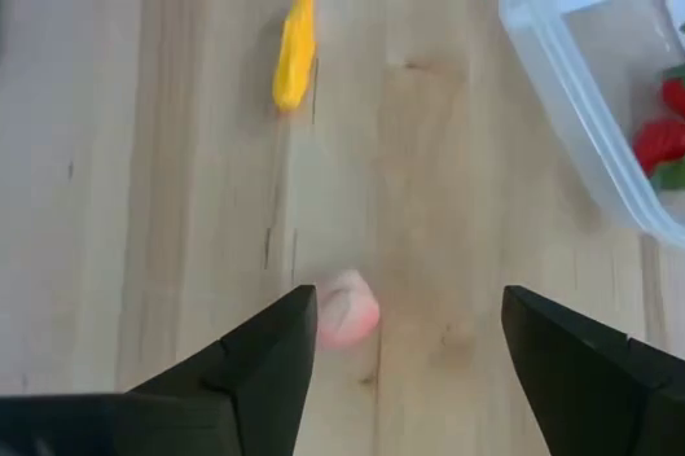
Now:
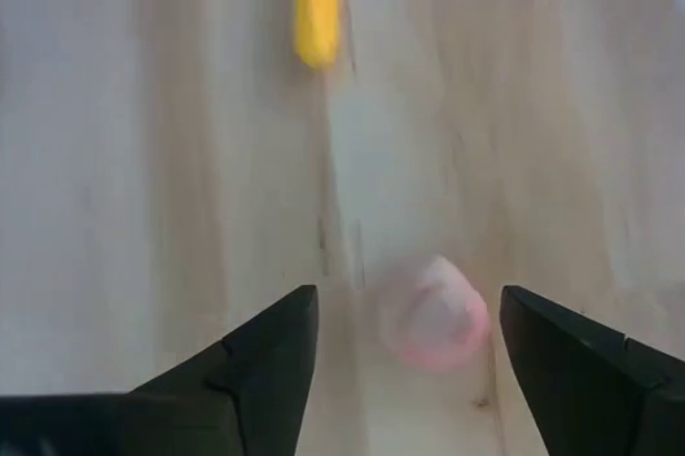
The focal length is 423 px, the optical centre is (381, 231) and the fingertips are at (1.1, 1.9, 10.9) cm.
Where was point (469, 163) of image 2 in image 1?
[388, 203]
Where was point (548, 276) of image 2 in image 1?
[429, 295]
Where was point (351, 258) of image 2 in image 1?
[287, 259]
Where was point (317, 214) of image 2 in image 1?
[267, 223]
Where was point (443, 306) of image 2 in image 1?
[348, 304]
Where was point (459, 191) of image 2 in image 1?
[376, 222]
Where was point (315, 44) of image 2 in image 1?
[287, 93]
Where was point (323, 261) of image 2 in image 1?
[265, 258]
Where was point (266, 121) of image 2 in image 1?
[237, 143]
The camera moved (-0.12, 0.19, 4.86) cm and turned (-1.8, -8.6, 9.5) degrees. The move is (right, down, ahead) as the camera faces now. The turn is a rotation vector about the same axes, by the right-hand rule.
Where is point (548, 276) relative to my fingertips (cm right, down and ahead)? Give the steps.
In image 1: (429, 295)
Lens distortion: small
Corrected for the turn = (429, 295) rotated by (1.8, 8.6, -9.5) degrees = (504, 269)
Disparity in x = 504 - 548 = -44 px
Pixels from centre = 504 - 381 = 123 px
Depth = (focal length * move right - pixels from centre * move ahead) / disparity = (423 * (-0.12) - 123 * 4.86) / (-44) = (-50.76 - 597.78) / (-44) = -648.54 / (-44) = 14.7 cm
Right of the camera = (x - centre x) * depth / focal length = (548 - 381) * 14.7 / 423 = 5.8 cm
Down from the camera = (y - centre y) * depth / focal length = (276 - 231) * 14.7 / 423 = 1.6 cm
Offset = (right, down, depth) - fingertips = (5.8, 1.6, 14.7) - (1.1, 1.9, 10.9) = (4.7, -0.3, 3.8) cm
If I closed now, would that point be between the fingertips? no
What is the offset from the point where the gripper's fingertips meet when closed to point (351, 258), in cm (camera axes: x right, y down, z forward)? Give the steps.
In image 1: (287, 259)
Lens distortion: small
Corrected for the turn = (287, 259) rotated by (1.8, 8.6, -9.5) degrees = (356, 255)
Disparity in x = 356 - 351 = 5 px, too small to triangulate
Depth ~ 14.7 cm
Right of the camera = (x - centre x) * depth / focal length = (351 - 381) * 14.7 / 423 = -1.0 cm
Down from the camera = (y - centre y) * depth / focal length = (258 - 231) * 14.7 / 423 = 0.9 cm
Offset = (right, down, depth) - fingertips = (-1.0, 0.9, 14.7) - (1.1, 1.9, 10.9) = (-2.1, -1.0, 3.8) cm
If I closed now, would that point be between the fingertips? no
